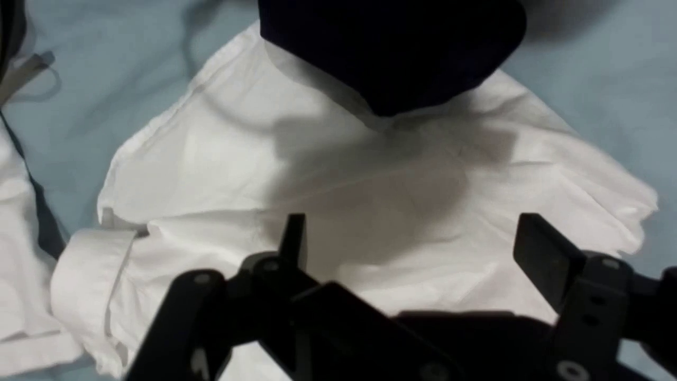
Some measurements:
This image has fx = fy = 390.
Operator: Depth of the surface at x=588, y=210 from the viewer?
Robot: The depth is 26.9 cm.
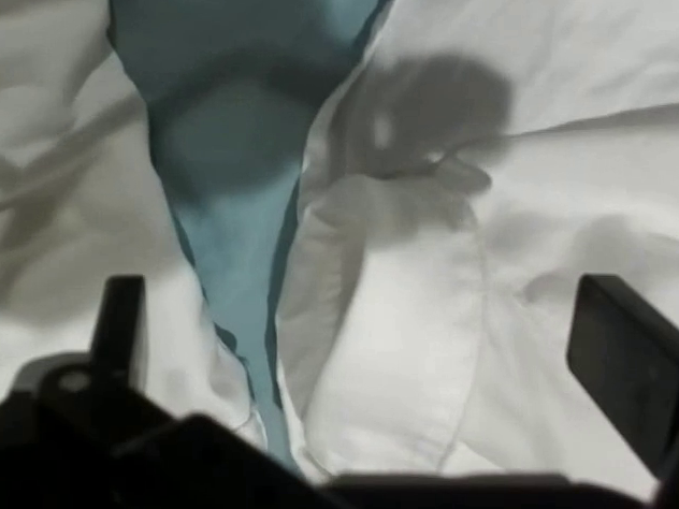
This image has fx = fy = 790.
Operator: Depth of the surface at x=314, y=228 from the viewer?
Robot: The depth is 24.2 cm.
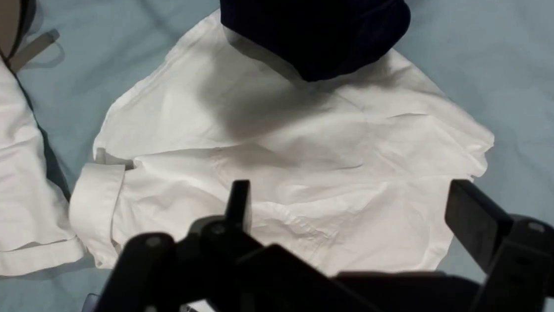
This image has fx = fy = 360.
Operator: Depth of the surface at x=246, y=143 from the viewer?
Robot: The depth is 36.9 cm.
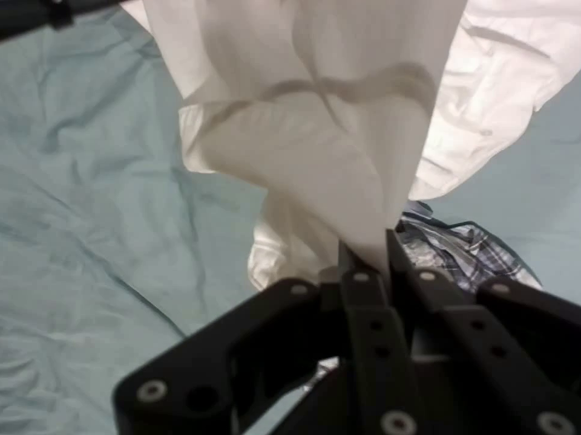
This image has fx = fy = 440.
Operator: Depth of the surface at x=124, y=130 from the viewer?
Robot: The depth is 55.1 cm.
